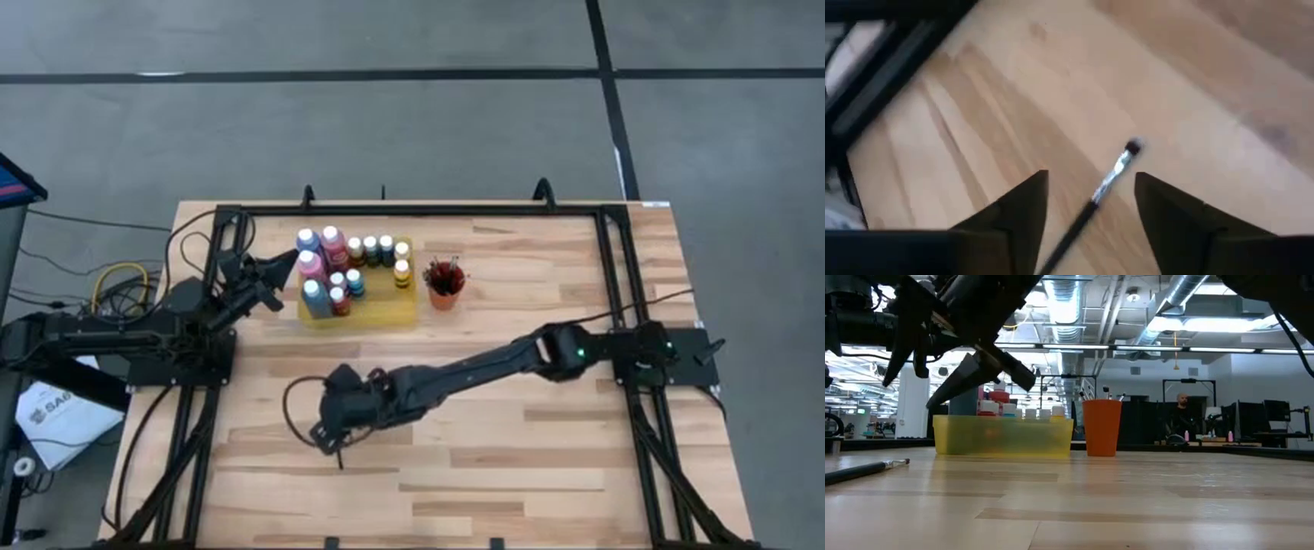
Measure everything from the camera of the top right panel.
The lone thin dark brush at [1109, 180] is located 6.9 cm from the end effector's fingertips.
